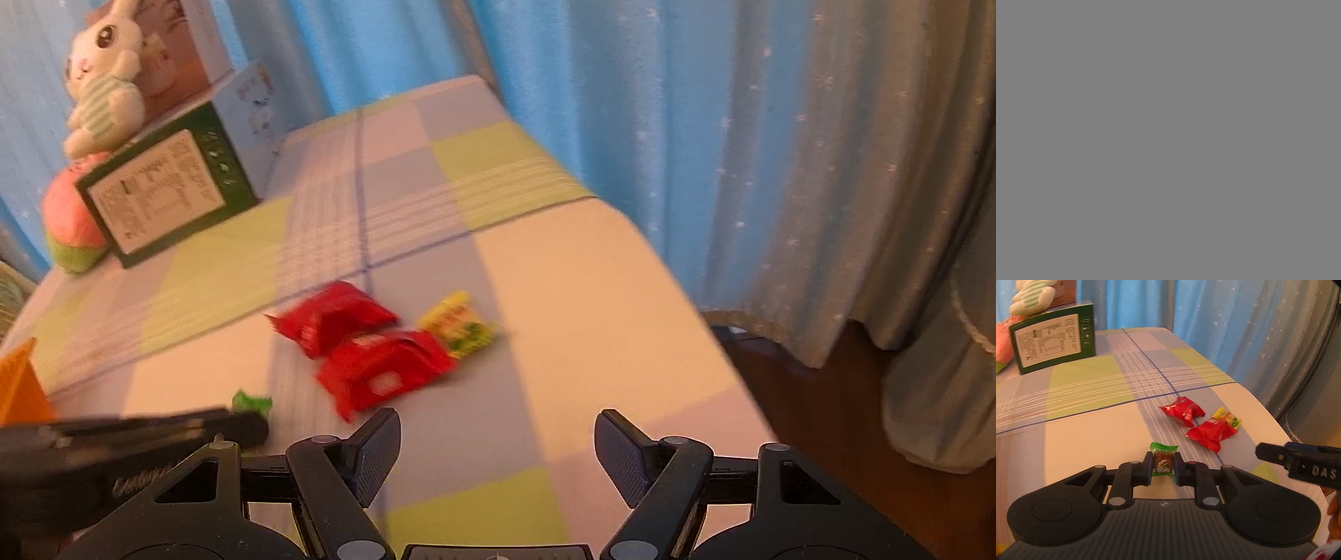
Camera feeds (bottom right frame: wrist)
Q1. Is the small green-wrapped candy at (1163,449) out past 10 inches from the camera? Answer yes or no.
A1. No.

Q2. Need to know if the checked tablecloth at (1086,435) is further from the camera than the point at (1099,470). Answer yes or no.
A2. Yes.

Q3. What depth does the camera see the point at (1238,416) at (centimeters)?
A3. ~26.0 centimeters.

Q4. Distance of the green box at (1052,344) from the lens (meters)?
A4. ~0.260 meters.

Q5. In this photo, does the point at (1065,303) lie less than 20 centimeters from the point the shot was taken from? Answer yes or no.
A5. No.

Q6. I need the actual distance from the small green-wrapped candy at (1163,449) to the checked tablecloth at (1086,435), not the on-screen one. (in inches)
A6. ~4.3 inches.

